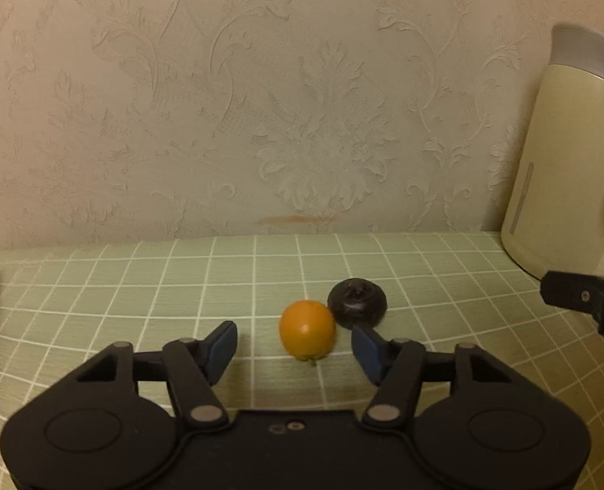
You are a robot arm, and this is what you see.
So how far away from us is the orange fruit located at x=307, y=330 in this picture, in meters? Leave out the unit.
0.153
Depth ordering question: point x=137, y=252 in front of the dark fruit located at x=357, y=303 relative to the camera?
no
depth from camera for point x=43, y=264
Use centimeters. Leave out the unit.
22.3
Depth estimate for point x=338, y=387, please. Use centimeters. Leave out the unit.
14.8
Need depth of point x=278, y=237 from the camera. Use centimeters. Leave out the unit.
27.7
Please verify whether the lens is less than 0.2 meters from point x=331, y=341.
yes
